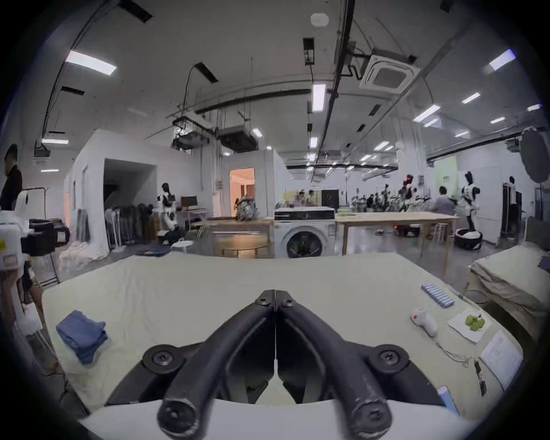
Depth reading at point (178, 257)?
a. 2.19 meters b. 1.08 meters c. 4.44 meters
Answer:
b
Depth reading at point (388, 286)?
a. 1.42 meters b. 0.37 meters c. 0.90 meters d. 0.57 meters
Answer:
d
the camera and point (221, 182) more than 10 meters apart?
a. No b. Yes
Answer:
a
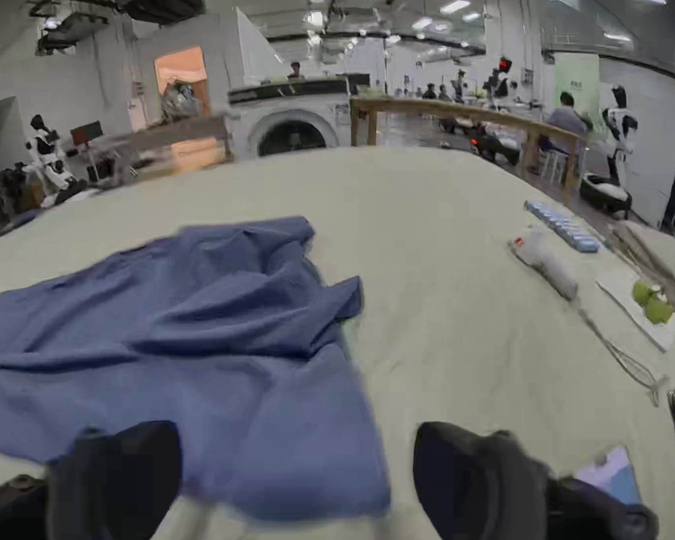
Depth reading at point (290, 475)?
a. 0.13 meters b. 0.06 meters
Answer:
a
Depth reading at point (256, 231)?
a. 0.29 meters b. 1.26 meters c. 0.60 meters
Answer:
a
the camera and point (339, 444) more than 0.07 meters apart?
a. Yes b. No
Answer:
a
